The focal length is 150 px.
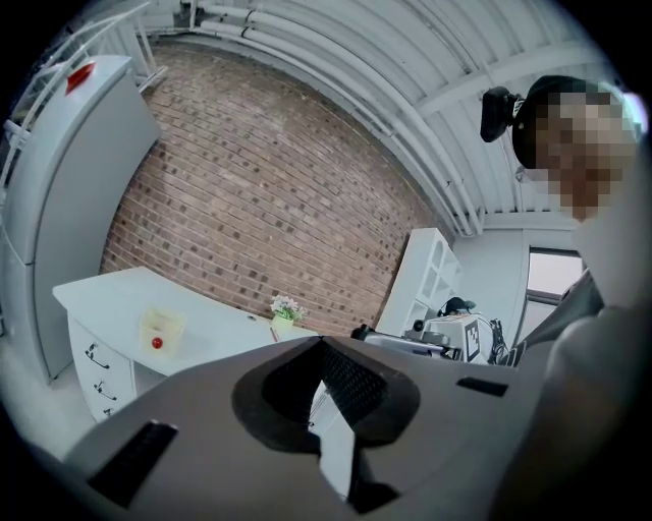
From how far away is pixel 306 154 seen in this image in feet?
3.092

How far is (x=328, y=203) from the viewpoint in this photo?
1.044m

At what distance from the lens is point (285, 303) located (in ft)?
2.789

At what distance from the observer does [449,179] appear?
1.266 meters

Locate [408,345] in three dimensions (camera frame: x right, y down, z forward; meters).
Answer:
(0.092, 0.094, 0.143)

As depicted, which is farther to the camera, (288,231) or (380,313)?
(380,313)

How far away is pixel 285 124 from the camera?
855mm

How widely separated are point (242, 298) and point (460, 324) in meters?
0.980

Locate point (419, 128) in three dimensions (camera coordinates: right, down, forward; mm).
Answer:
(775, -1074, 907)

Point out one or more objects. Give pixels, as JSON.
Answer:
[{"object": "pale yellow holder", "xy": [161, 327]}]

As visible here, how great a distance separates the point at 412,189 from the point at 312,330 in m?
1.701

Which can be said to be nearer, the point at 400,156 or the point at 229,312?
the point at 229,312

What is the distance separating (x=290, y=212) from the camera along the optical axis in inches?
36.91

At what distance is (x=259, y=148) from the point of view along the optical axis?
0.807 m

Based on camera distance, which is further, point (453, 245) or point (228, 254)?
point (453, 245)

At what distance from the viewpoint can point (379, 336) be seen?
14.9cm

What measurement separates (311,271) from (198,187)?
2.862ft

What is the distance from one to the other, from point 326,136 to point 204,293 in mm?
1367
